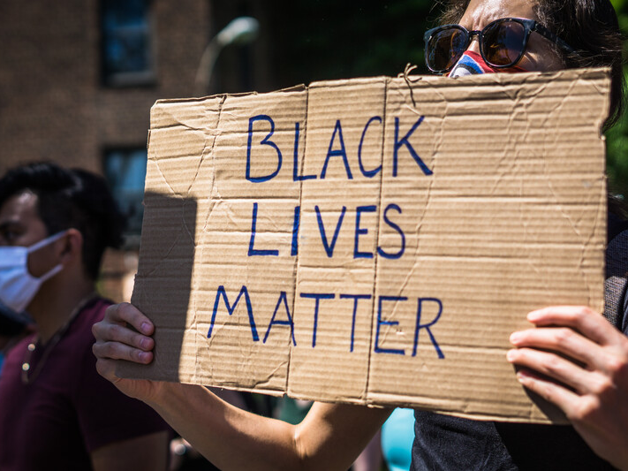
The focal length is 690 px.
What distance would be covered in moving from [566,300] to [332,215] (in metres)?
0.46

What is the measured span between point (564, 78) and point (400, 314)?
1.67 feet

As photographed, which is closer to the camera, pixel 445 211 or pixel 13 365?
pixel 445 211

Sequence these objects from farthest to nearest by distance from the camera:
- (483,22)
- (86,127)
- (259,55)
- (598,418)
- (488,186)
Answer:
(259,55), (86,127), (483,22), (488,186), (598,418)

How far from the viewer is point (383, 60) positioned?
462 inches

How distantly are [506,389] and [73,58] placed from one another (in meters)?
14.6

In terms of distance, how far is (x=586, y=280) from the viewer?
1.14m

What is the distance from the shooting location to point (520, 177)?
4.00 ft

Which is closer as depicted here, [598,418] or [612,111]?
[598,418]

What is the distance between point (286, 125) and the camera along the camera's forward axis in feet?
4.71

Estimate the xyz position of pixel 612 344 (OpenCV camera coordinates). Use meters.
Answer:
(0.45, 0.16, 1.04)

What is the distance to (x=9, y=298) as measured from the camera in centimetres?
299

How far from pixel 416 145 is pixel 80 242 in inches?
83.4

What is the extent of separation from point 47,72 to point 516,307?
1474 centimetres

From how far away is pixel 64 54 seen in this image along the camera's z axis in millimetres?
14238

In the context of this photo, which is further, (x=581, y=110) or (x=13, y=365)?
(x=13, y=365)

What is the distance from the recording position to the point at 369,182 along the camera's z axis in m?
1.34

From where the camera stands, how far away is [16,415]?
8.20 ft

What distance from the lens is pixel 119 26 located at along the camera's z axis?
47.6 feet

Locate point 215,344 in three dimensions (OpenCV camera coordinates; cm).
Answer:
(-20, 22, 142)

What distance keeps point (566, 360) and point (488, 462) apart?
0.39 metres

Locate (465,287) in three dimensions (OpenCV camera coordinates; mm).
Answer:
(272, 93, 1234)

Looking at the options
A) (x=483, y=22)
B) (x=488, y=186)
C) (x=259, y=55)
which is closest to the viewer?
(x=488, y=186)
